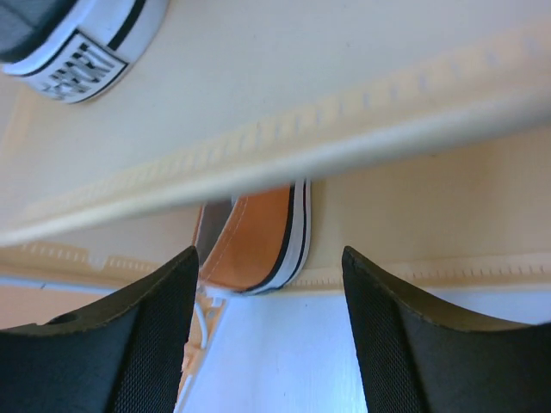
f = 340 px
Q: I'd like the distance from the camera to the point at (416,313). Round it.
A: That's 8 centimetres.
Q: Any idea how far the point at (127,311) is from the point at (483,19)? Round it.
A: Just about 9 centimetres.
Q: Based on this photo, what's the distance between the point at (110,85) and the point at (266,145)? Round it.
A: ~8 centimetres
